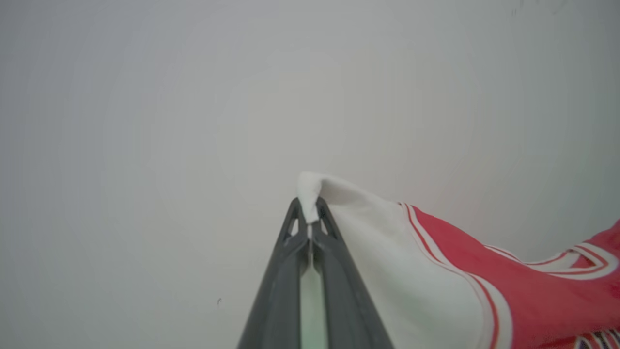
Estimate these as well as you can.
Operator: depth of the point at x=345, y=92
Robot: 304 millimetres
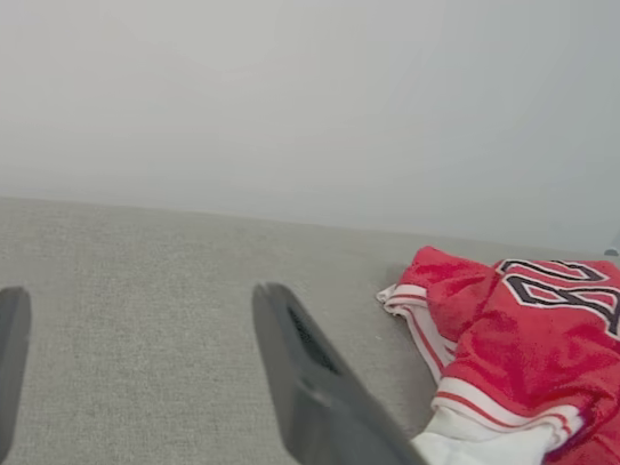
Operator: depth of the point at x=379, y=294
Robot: 447 millimetres
